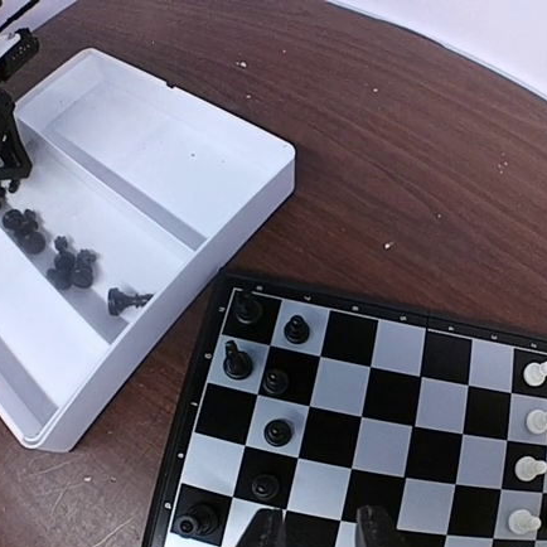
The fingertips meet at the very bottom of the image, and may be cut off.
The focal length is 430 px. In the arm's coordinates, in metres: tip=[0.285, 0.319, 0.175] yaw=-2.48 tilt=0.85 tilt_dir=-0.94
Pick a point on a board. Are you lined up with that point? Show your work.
Board: pixel (406, 403)
Spot straight below the gripper: (312, 505)
Error right in the picture ≈ 0.057 m
Error up in the picture ≈ 0.059 m
Picture right, in the arm's axes = (cos(yaw), sin(yaw)) = (cos(-2.48), sin(-2.48)) = (-0.789, -0.614)
Picture up, in the arm's axes = (-sin(yaw), cos(yaw)) = (0.614, -0.789)
Move = error right × picture right + error up × picture up = 0.057 × (-0.789, -0.614) + 0.059 × (0.614, -0.789) = (-0.009, -0.082) m
Goal = tip + move = (0.285, 0.319) + (-0.009, -0.082) = (0.276, 0.237) m
Length of the move = √((-0.009)² + (-0.082)²) = 0.082 m
Lined up (within 0.02 m)? 0.082 ≥ 0.02, so no
